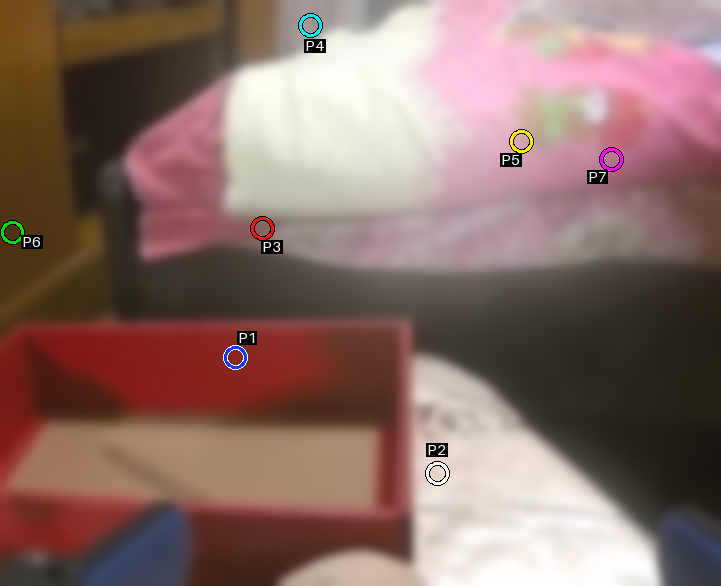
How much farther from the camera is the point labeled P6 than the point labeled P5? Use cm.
About 43.8 centimeters.

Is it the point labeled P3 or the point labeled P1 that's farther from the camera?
The point labeled P3 is more distant.

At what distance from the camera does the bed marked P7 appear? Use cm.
I'd estimate 52.6 centimeters.

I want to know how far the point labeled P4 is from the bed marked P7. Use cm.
Approximately 245.8 centimeters.

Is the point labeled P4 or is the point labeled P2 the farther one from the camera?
Looks like the point labeled P4.

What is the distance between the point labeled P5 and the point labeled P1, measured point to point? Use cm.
Estimated: 26.9 centimeters.

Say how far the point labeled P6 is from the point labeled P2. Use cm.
81.5 centimeters or so.

